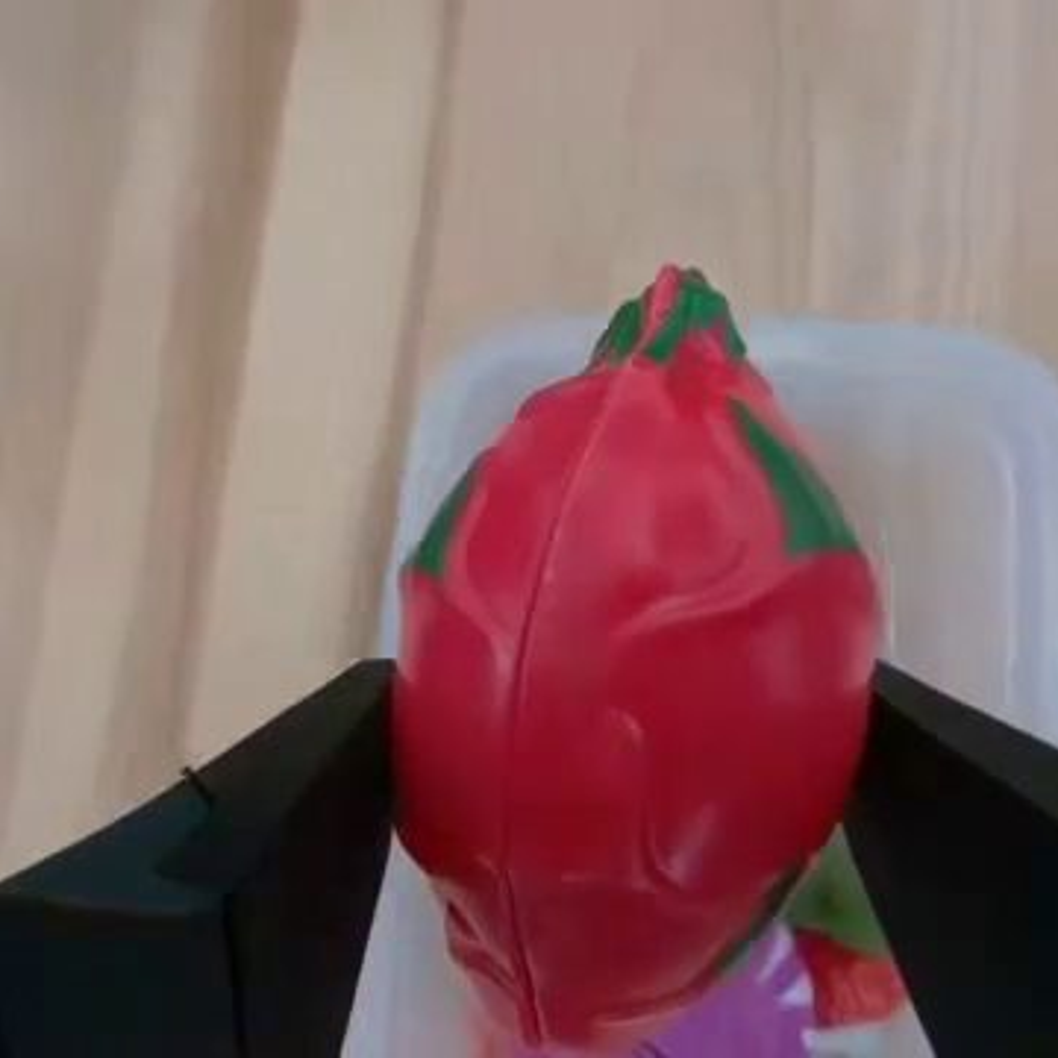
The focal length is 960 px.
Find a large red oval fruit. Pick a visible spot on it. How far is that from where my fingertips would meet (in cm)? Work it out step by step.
Where the fingertips would meet: pixel (610, 694), depth ≈ 10.9 cm
Large red oval fruit: pixel (642, 606), depth ≈ 8.0 cm
Forward = object depth - fingertip depth = 8.0 - 10.9 = -2.9 cm
Right of the fingertips ≈ 0.0 cm
Down from the fingertips ≈ -1.2 cm
Straight-line distance = √(forward² + right² + down²) = √((-2.9)² + 0.0² + (-1.2)²) = 3.1 cm
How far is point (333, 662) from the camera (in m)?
0.233
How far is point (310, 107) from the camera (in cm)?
25.8
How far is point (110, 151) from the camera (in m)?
0.267
